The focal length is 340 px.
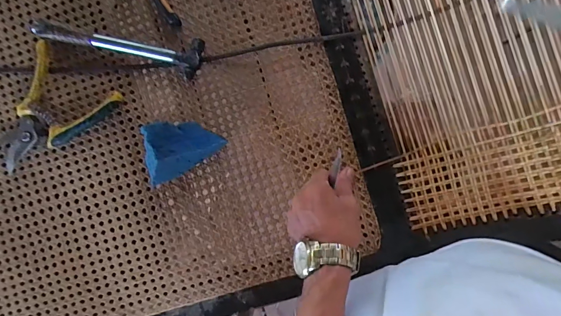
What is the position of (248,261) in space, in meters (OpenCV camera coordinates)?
(-0.045, 0.144, 0.476)

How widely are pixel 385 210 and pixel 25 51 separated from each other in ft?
1.858

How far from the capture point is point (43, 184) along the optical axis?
0.491 meters

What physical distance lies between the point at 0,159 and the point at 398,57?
581mm

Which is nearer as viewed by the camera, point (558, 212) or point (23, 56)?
point (558, 212)

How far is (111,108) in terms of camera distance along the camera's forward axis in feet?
1.583

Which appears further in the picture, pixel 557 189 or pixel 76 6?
pixel 76 6

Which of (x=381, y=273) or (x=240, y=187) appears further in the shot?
(x=240, y=187)

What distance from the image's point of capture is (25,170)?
1.614ft

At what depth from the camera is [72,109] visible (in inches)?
19.44

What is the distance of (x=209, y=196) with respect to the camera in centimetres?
48.2

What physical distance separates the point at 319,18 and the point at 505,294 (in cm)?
40.2

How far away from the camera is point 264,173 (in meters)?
0.485

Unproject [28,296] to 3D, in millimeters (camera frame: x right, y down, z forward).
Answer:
(-354, 194, 482)

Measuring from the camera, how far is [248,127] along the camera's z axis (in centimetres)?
48.7

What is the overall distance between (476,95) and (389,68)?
0.116m

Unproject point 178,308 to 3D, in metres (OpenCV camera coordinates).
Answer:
(-0.144, 0.211, 0.479)

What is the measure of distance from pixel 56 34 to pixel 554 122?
0.652m

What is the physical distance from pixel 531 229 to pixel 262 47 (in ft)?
1.401

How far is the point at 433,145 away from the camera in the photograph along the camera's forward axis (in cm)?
46.3

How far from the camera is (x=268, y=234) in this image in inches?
18.94
